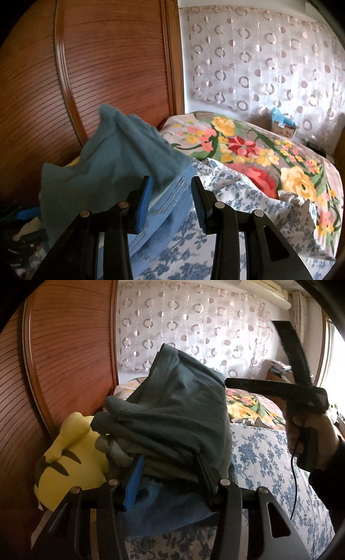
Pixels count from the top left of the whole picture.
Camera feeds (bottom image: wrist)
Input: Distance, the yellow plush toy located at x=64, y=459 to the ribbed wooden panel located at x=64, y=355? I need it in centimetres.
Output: 43.6
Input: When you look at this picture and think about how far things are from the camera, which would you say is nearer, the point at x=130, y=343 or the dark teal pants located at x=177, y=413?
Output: dark teal pants located at x=177, y=413
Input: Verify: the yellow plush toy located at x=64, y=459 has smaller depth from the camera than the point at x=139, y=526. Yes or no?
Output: no
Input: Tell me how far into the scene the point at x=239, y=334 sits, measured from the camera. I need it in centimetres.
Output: 129.7
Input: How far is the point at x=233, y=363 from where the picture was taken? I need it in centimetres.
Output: 157.4
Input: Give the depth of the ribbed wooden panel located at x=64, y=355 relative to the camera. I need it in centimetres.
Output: 37.4
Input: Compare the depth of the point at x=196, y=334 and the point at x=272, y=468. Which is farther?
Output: point at x=196, y=334
